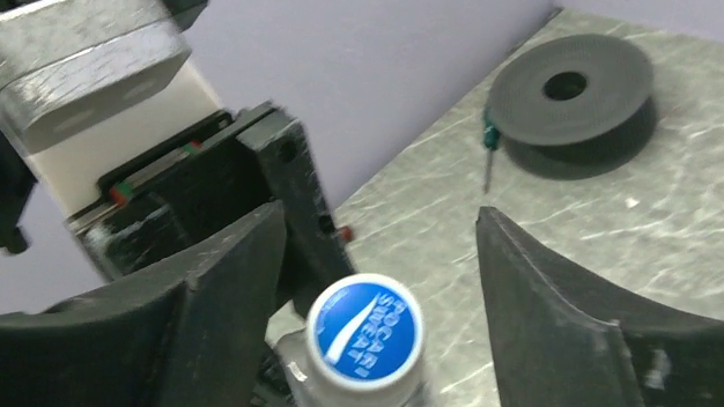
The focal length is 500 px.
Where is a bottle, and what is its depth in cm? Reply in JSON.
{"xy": [356, 370], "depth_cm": 11.6}
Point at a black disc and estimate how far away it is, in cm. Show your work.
Pixel: (574, 116)
Opposite edges: (490, 116), (650, 98)
Apparent span = √((650 - 490)² + (116 - 98)²) = 161 px
Real span ≈ 18.2 cm
Distance = focal length × real span / apparent span = 500 × 18.2 / 161 = 56.5 cm
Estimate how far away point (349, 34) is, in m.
0.678
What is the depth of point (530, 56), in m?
0.686
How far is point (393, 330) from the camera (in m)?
0.121
